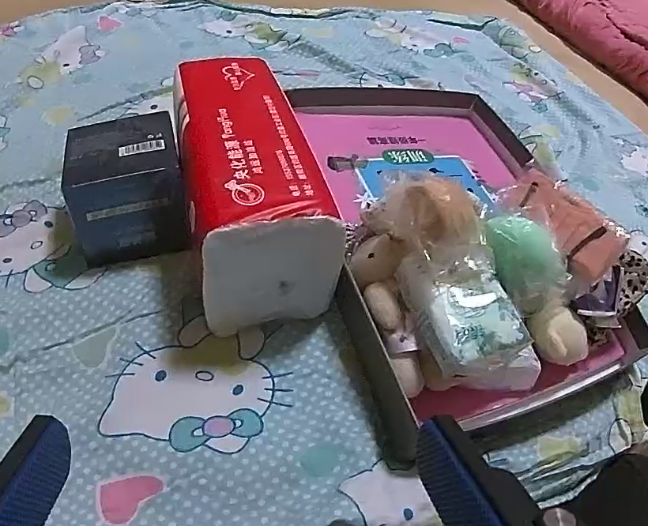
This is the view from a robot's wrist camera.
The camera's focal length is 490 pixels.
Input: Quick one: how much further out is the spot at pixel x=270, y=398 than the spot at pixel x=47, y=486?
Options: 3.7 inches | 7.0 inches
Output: 7.0 inches
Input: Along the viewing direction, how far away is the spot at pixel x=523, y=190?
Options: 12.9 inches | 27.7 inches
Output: 12.9 inches
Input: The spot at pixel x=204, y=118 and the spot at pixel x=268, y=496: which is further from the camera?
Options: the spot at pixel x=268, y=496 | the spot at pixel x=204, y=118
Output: the spot at pixel x=204, y=118
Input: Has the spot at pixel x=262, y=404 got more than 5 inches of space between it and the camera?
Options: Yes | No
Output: Yes
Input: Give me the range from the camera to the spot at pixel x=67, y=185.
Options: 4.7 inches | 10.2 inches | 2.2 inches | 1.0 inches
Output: 10.2 inches
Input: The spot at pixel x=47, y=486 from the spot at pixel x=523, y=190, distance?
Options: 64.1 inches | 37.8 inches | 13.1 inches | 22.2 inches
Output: 13.1 inches
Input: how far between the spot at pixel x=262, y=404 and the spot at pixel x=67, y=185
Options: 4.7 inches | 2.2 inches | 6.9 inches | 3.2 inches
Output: 6.9 inches
